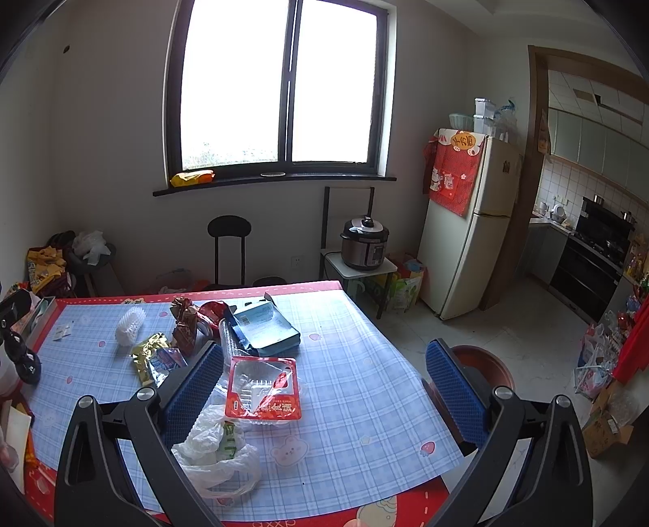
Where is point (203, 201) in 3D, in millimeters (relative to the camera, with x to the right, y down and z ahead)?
(-669, -384, 1251)

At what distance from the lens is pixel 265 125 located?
130.4 centimetres

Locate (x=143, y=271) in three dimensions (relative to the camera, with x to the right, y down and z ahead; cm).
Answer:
(-112.4, 1.3, 126.8)

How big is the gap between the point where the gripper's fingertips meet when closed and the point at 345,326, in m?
0.517

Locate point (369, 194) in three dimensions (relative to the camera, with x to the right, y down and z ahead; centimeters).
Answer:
(31.9, -51.7, 164.0)

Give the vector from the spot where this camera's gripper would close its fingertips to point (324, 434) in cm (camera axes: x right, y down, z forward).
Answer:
(0.1, 26.0, 24.9)

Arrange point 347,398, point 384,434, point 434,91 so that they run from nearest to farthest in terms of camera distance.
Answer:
point 384,434, point 347,398, point 434,91

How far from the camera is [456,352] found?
0.598 metres

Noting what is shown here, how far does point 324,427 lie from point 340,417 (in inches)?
1.49

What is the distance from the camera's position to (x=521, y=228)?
1511 millimetres

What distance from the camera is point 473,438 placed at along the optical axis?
2.47 inches

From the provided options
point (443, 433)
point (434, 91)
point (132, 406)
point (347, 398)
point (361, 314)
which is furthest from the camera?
point (434, 91)

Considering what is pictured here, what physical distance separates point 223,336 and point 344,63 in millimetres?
1731

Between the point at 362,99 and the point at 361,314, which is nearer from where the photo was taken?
the point at 361,314

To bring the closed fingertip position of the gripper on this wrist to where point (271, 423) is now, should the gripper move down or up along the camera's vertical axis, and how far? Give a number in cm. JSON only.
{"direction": "down", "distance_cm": 23.5}

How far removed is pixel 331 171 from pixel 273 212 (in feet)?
1.598

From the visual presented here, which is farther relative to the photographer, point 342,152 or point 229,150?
point 342,152

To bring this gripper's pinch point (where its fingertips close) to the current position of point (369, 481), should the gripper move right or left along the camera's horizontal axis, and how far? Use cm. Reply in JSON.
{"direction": "right", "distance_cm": 7.5}

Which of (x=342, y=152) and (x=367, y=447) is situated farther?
(x=342, y=152)

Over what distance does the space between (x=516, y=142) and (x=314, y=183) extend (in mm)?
1457

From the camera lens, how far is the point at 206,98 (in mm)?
1070

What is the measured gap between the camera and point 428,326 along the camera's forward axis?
1667 mm

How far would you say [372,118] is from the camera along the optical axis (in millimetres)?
1526

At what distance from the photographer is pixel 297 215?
5.021 ft

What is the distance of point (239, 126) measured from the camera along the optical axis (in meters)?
1.248

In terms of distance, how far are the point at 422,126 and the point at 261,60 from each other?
120.2 centimetres

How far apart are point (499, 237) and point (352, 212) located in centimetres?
110.5
